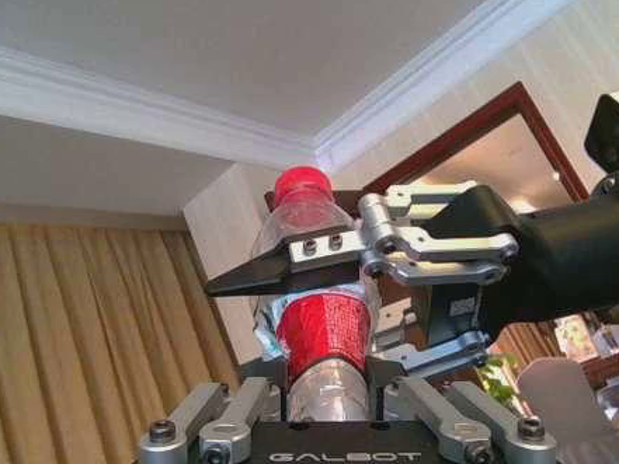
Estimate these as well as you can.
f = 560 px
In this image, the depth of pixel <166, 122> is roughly 230.9 cm.
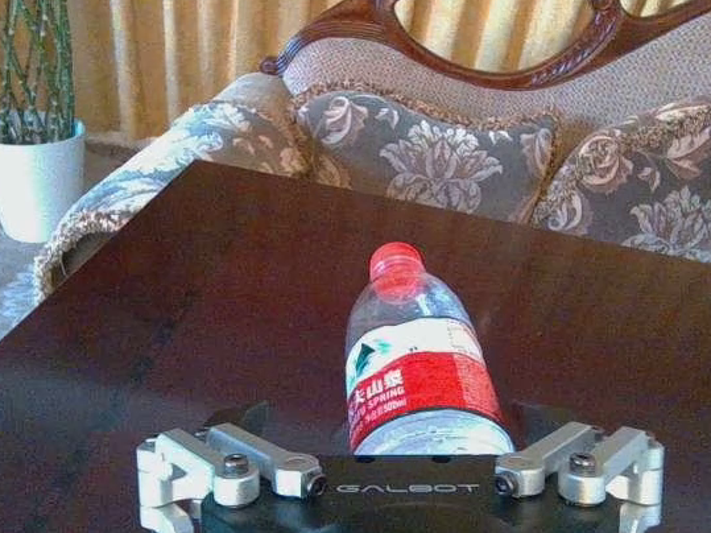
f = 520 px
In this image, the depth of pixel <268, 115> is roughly 128.2 cm.
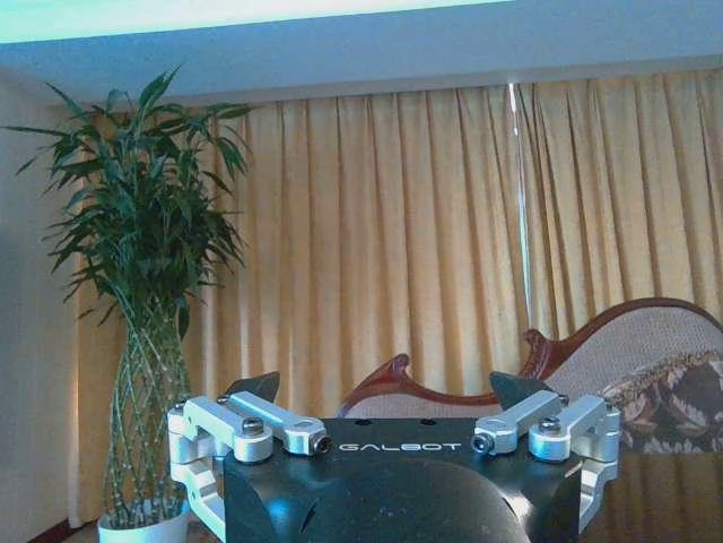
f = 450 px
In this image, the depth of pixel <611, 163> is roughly 248.4 cm.
